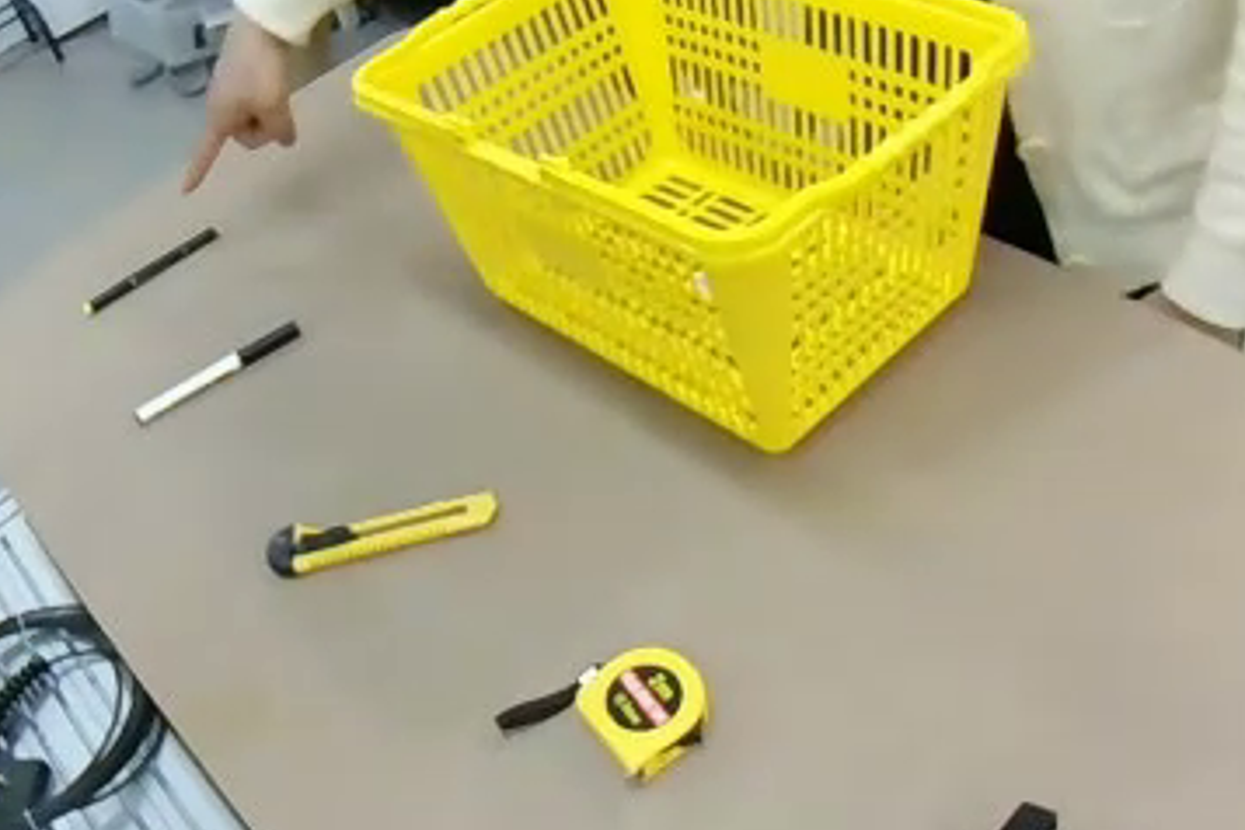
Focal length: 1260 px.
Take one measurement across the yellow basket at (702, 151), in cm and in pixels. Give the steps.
Real size ≈ 39.5 cm
Edges: (370, 62), (973, 258)
Size in pixels = √((973 − 370)² + (258 − 62)²) = 634 px
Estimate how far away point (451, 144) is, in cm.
70.7
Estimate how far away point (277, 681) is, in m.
0.701
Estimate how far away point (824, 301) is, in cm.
63.8
